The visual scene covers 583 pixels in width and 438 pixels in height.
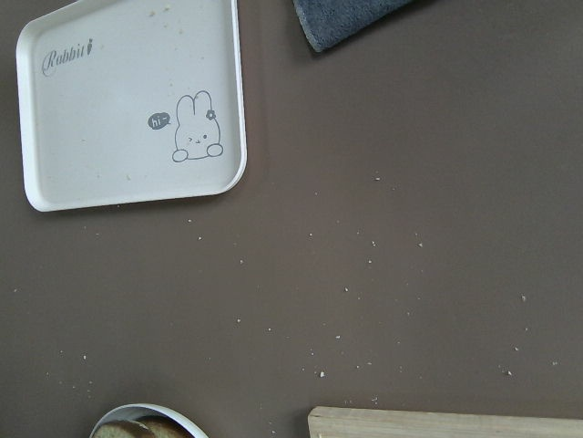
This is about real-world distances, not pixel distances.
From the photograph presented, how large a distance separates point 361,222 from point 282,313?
10.8 cm

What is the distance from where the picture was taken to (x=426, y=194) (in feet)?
1.029

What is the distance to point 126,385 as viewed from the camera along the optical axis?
45.6cm

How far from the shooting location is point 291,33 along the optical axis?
35.8 centimetres

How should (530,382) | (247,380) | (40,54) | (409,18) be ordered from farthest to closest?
(40,54) → (247,380) → (409,18) → (530,382)

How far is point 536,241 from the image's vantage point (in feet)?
0.931

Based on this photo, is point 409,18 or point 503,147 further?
point 409,18

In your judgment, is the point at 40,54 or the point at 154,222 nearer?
the point at 154,222

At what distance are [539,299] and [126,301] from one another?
38.6cm

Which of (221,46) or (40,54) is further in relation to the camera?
(40,54)

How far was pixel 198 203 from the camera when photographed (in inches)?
16.02

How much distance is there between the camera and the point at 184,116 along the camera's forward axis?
1.342 ft

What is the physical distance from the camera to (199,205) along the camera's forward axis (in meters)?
0.406

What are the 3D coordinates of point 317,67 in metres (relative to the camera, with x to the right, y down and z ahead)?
(0.021, -0.125, 0.349)

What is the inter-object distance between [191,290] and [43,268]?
22.7 cm

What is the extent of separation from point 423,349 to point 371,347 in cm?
4.0

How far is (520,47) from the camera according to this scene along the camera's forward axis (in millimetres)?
284

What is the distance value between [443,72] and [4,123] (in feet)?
1.746

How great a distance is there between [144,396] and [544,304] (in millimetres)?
387

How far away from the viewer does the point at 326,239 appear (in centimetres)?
35.0

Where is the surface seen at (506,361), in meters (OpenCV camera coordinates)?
(0.150, 0.101, 0.294)

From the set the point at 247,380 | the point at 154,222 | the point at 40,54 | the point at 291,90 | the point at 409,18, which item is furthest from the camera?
the point at 40,54

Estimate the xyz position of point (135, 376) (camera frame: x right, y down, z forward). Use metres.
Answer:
(-0.168, 0.169, 0.450)
